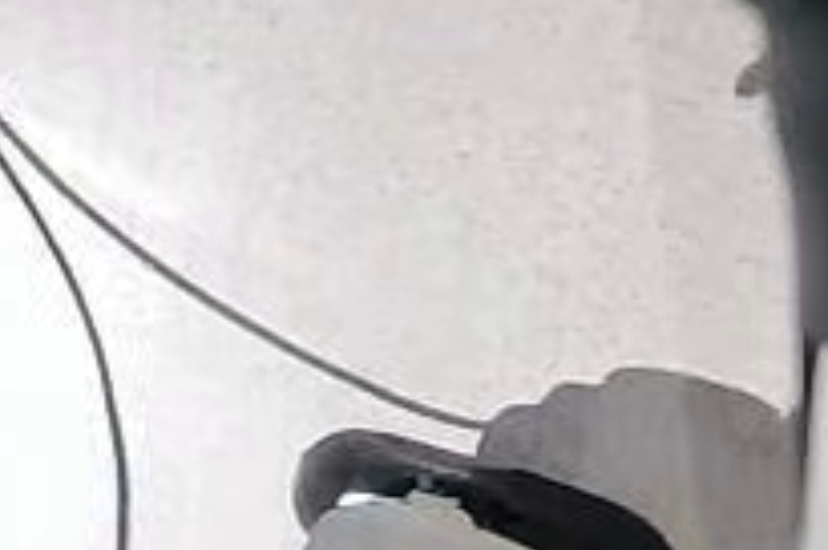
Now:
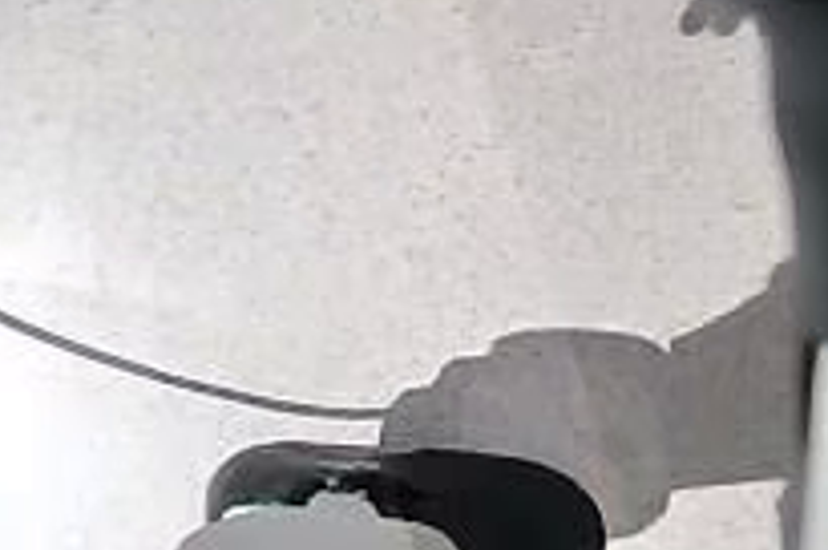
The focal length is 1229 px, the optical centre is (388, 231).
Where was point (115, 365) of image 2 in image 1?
[242, 325]
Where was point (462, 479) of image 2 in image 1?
[554, 507]
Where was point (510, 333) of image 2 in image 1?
[626, 368]
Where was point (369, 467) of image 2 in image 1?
[462, 475]
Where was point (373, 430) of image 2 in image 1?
[472, 440]
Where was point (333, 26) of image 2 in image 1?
[513, 33]
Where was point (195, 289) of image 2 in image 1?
[328, 264]
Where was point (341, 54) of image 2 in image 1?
[516, 62]
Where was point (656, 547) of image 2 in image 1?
out of view
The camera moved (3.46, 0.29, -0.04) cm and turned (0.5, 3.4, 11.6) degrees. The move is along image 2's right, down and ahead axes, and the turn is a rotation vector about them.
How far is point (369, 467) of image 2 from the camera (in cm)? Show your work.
Same point in image 1: (462, 475)
Lens distortion: small
Corrected for the turn = (462, 475) rotated by (-0.5, -3.4, -11.6) degrees = (438, 473)
Shift in x = 438 - 369 = 69 px
Pixels from centre = 438 - 388 = 50 px
Depth = (focal length × move right - pixels from centre × move ahead) / shift = (1229 × 3.46 - 50 × (-0.04)) / 69 = (4252.34 - (-2)) / 69 = 4254.34 / 69 = 61.7 cm
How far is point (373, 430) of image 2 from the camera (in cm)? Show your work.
Same point in image 1: (472, 440)
Lens distortion: small
Corrected for the turn = (472, 440) rotated by (-0.5, -3.4, -11.6) degrees = (441, 436)
Shift in x = 441 - 373 = 68 px
Pixels from centre = 441 - 388 = 53 px
Depth = (focal length × move right - pixels from centre × move ahead) / shift = (1229 × 3.46 - 53 × (-0.04)) / 68 = (4252.34 - (-2.12)) / 68 = 4254.46 / 68 = 62.6 cm
